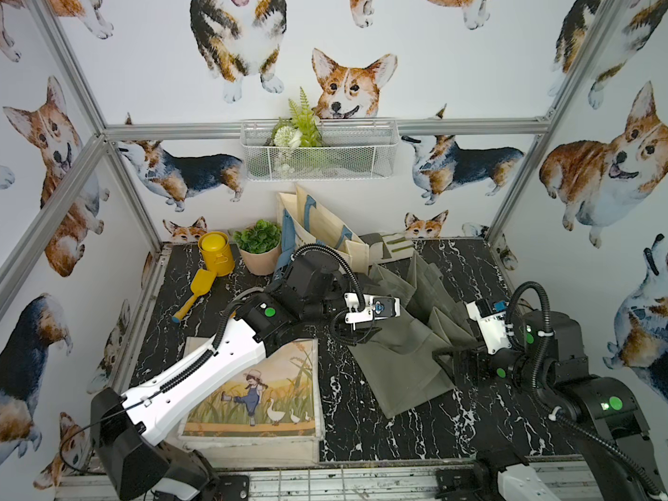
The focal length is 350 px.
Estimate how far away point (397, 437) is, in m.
0.83
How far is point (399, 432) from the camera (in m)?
0.84
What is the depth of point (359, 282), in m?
0.62
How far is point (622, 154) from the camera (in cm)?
76.6
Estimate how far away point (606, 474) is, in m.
0.43
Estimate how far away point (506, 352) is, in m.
0.57
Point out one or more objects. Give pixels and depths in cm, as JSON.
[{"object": "yellow-handled canvas bag", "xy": [280, 400], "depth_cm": 85.0}, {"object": "white Monet canvas bag", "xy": [304, 449], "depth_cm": 79.8}, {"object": "green succulent plant", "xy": [263, 236], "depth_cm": 105.0}]
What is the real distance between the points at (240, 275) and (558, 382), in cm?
89.3
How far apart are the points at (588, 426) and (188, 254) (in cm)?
112.4
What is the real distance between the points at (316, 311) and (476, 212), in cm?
88.0
